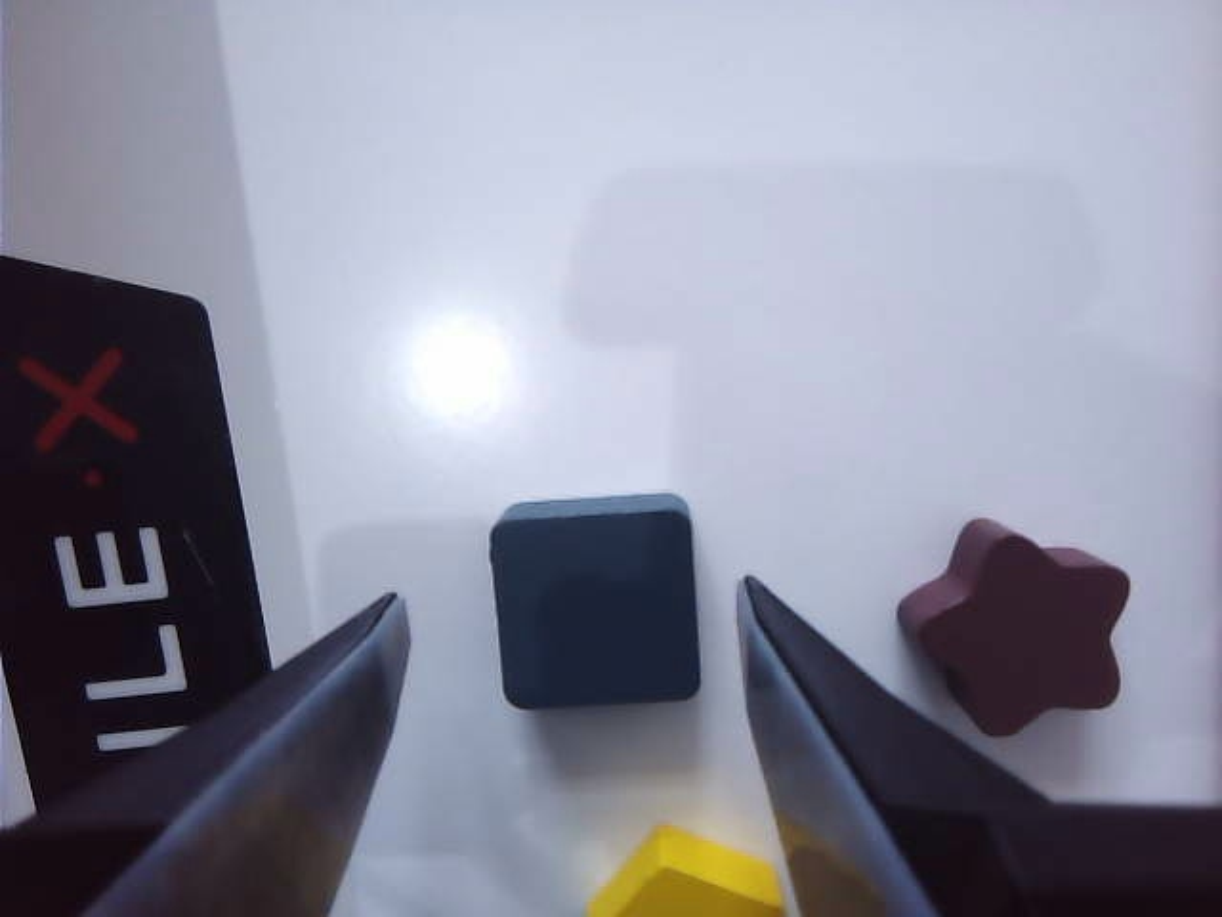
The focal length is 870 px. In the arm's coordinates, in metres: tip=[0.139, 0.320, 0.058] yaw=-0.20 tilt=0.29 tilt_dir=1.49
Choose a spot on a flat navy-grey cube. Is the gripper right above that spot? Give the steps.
Flat navy-grey cube: at (594, 602)
Spot straight below the gripper: (569, 610)
Offset right in the picture ≈ 0.004 m
Offset up in the picture ≈ 0.002 m
Picture right, in the arm's axes = (cos(yaw), sin(yaw)) = (cos(-0.20), sin(-0.20)) = (0.980, -0.199)
Picture up, in the arm's axes = (-sin(yaw), cos(yaw)) = (0.199, 0.980)
Move = offset right * picture right + offset up * picture up = 0.004 * (0.980, -0.199) + 0.002 * (0.199, 0.980) = (0.004, 0.001) m
New position = tip + move = (0.139, 0.320) + (0.004, 0.001) = (0.143, 0.321) m
Distance to move = sqrt(0.004^2 + 0.001^2) = 0.004 m
Lined up (within 0.02 m)? 0.004 < 0.02, so yes
